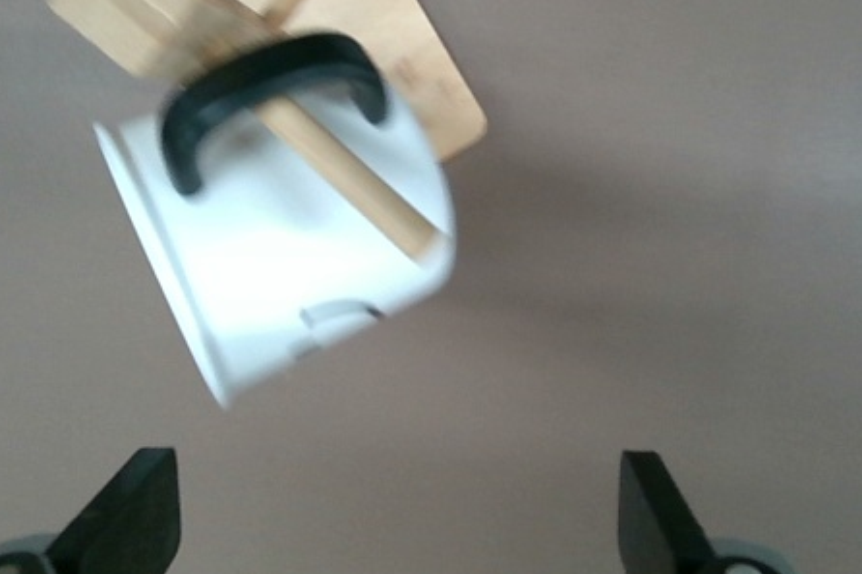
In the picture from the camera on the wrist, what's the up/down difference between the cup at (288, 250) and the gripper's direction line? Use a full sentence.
Seen from the wrist camera, the cup at (288, 250) sits off the gripper axis vertically, at 46 millimeters up.
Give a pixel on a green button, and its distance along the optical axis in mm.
I don't see a green button.
